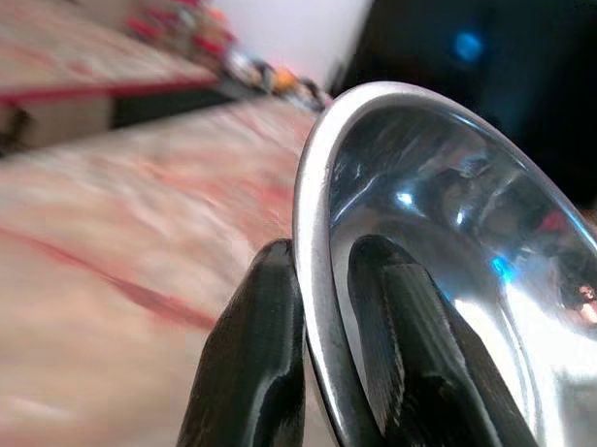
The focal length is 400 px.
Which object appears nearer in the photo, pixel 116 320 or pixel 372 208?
pixel 372 208

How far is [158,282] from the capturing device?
10.61 inches

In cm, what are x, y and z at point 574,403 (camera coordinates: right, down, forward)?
(10.5, 6.9, 15.1)

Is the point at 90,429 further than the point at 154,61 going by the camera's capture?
No

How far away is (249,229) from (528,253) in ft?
0.807

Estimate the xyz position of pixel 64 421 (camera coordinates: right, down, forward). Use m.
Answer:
(-0.102, 0.087, 0.173)

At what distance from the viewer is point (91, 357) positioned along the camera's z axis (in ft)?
0.671

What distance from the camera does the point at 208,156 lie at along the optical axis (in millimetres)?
497

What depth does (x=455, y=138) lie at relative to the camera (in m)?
0.154

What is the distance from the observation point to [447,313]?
6.6cm

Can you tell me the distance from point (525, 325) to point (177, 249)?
237 mm

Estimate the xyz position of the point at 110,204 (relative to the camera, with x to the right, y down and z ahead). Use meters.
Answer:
(-0.158, -0.016, 0.333)

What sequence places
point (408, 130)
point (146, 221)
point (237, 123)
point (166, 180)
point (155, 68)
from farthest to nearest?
point (155, 68) → point (237, 123) → point (166, 180) → point (146, 221) → point (408, 130)

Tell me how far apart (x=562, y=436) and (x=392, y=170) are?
116 mm

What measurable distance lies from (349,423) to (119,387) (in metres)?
0.170

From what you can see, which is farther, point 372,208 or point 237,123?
point 237,123

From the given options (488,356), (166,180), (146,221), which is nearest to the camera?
(488,356)

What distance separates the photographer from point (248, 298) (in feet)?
0.225

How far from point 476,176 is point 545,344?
75mm

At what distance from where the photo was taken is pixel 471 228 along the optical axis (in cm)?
17.3

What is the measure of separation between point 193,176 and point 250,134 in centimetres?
23.8

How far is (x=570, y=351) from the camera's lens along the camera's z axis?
159 mm

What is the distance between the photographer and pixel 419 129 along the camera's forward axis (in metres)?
0.144
